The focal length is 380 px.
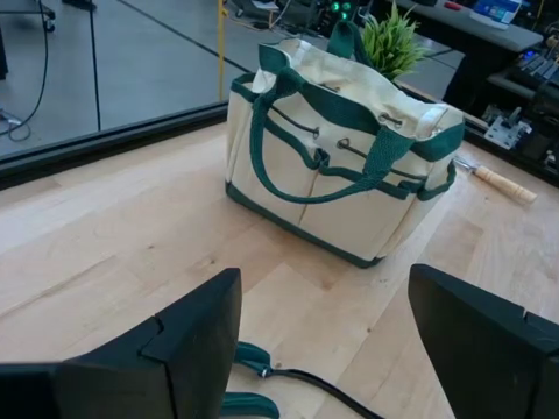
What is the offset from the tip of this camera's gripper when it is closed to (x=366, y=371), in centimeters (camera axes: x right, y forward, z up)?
(4.9, 15.7, -9.6)

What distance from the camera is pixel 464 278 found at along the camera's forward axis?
37.8cm

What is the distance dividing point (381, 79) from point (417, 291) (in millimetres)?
313

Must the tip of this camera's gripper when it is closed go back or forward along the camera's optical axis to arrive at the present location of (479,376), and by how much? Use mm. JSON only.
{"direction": "back", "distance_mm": 35}

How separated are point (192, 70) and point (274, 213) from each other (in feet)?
9.254

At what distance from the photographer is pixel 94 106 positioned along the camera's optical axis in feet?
6.904

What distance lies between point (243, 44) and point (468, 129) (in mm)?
3456

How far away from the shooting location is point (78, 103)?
6.855 feet

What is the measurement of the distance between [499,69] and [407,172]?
86.4cm

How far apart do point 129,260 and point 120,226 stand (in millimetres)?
39

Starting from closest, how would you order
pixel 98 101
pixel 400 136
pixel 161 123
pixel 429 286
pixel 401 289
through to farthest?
pixel 429 286 → pixel 400 136 → pixel 401 289 → pixel 161 123 → pixel 98 101

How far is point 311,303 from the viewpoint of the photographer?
0.303 metres

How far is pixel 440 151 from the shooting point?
262 millimetres

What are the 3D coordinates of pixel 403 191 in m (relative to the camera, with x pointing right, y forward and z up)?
(0.094, 0.283, 0.014)

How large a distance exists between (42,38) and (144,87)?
2.801ft

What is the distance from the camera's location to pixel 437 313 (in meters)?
0.090

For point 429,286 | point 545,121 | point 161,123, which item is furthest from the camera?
point 545,121

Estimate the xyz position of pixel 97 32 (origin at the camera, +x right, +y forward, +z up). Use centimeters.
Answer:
(-141.8, 295.8, 138.2)

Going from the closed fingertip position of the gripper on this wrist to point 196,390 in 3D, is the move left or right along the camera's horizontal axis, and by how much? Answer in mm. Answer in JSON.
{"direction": "left", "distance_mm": 28}

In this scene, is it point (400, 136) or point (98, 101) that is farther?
point (98, 101)

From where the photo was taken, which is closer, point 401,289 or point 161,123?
point 401,289

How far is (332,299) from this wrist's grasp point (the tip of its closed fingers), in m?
0.213

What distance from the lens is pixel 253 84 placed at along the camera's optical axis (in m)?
0.327

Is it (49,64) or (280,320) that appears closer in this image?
(280,320)

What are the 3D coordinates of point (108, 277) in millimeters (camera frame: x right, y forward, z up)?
(-124, 275, -49)

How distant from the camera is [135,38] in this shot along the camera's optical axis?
3.077 m

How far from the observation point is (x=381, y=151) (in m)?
0.261
